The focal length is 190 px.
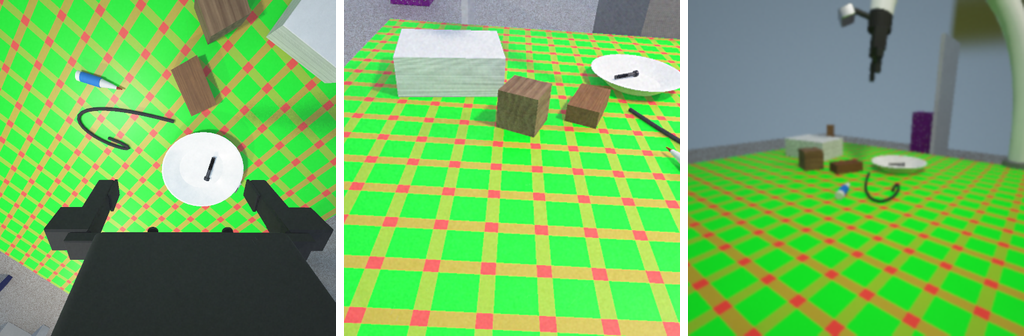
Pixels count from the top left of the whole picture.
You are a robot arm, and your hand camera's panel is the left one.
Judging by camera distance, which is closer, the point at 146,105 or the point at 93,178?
the point at 146,105

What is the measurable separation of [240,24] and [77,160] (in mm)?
401

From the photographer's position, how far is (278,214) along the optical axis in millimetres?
105

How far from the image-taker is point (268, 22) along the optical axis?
30.2 centimetres

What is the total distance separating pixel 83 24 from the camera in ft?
1.089

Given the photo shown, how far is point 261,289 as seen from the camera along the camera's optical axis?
0.061 metres

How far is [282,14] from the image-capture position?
29.2cm

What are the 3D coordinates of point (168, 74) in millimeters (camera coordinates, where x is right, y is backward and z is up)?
(1, -346, 170)

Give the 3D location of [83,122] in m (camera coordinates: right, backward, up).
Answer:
(-0.175, -0.399, 0.095)

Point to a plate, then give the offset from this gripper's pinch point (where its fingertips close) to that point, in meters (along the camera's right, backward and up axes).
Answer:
[195,165], offset (0.047, -0.260, 0.020)

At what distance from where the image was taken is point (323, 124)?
34.9cm

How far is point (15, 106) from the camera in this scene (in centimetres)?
40.3

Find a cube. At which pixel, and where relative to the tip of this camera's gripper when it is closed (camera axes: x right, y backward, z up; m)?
[220, 16], offset (0.061, -0.118, 0.220)

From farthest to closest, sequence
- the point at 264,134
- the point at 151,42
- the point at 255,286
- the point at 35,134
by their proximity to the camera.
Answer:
the point at 35,134 → the point at 264,134 → the point at 151,42 → the point at 255,286

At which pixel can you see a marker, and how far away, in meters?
(94, 80), 0.348 meters

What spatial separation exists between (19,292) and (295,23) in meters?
2.616

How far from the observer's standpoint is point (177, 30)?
1.049 ft

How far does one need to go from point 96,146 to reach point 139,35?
0.226 m

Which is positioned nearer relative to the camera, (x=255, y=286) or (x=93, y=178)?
(x=255, y=286)

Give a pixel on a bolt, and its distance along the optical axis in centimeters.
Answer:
(209, 169), 39.2 centimeters

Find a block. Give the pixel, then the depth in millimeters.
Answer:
[194, 86], 325 millimeters

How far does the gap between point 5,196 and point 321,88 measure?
738mm
